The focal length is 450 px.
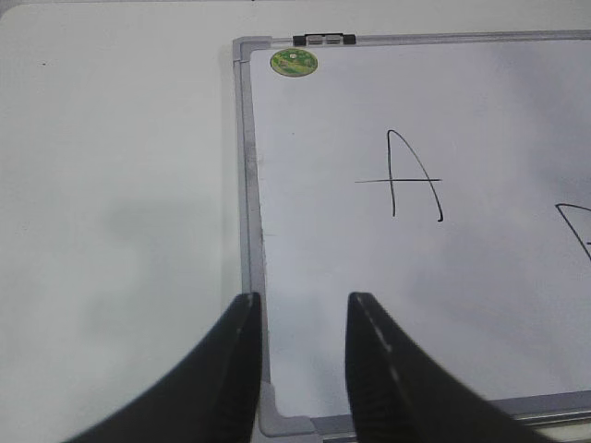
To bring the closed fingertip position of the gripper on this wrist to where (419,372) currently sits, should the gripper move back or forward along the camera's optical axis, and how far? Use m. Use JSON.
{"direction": "back", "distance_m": 0.039}

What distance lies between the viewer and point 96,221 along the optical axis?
1.277ft

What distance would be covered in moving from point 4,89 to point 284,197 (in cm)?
33.6

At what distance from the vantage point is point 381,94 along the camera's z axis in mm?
499

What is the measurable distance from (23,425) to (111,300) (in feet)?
0.308

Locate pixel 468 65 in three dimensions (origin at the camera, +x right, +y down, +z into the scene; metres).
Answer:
(0.203, -0.166, 0.537)

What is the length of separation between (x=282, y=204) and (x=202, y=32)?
291 millimetres

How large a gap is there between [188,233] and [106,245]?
0.217 ft

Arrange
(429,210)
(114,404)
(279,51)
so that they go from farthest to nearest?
1. (279,51)
2. (429,210)
3. (114,404)

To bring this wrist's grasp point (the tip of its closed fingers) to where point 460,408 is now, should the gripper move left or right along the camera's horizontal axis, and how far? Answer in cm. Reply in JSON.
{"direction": "right", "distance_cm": 2.2}

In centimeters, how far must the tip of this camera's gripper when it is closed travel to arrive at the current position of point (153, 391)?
5.3

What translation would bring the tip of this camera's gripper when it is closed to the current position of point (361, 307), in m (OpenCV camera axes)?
(0.012, -0.012, -0.015)

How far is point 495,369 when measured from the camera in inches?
12.45

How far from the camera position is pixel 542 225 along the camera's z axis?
395mm

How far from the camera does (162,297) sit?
13.65 inches

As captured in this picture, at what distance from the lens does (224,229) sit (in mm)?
388

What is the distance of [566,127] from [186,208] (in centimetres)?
39.1

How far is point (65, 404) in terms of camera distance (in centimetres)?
29.7

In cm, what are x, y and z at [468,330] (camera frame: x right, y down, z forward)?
(12.6, 9.1, 33.3)

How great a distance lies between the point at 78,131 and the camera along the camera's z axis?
45.5 centimetres

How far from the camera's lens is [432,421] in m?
0.066

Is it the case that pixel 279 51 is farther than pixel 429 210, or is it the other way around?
pixel 279 51

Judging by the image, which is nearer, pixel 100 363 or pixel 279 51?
pixel 100 363

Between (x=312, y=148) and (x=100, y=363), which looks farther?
(x=312, y=148)

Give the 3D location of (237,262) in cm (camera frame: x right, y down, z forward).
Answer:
(-4.7, 4.6, 36.8)

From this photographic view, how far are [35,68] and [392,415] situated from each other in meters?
0.570

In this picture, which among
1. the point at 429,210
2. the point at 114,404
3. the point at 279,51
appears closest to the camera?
the point at 114,404
